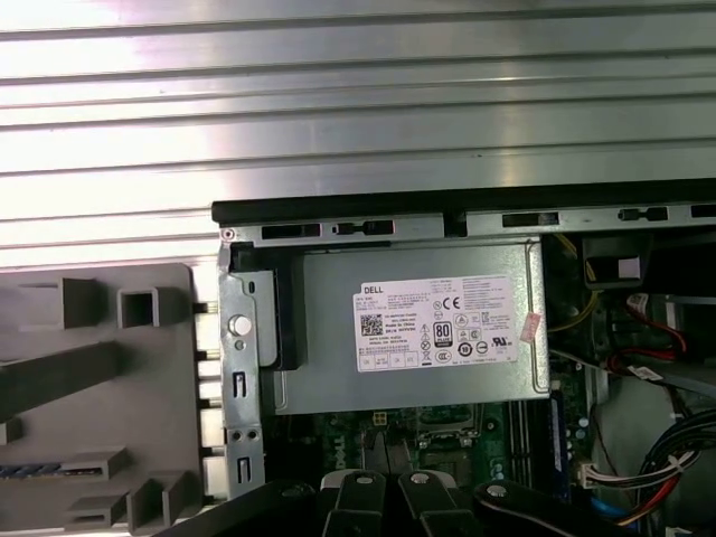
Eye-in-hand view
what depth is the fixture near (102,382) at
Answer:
Approximately 13.6 in.
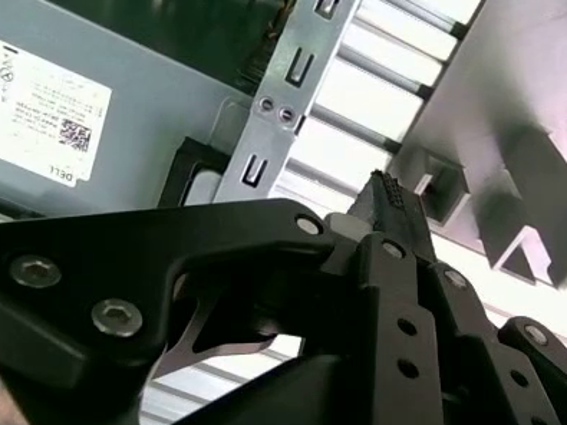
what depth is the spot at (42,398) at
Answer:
Approximately 3.0 in.
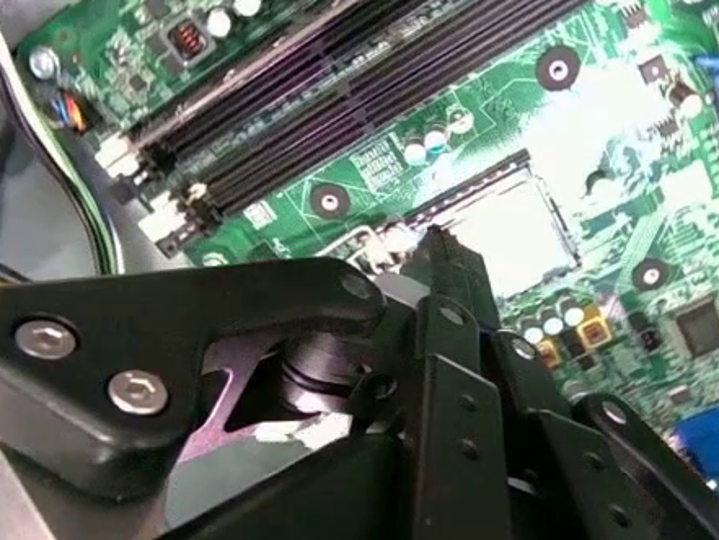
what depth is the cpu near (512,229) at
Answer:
Approximately 7.6 in.
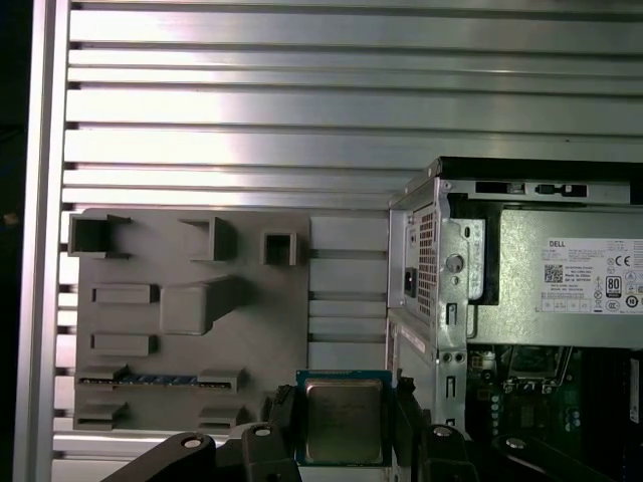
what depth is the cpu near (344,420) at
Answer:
Approximately 6.0 in.
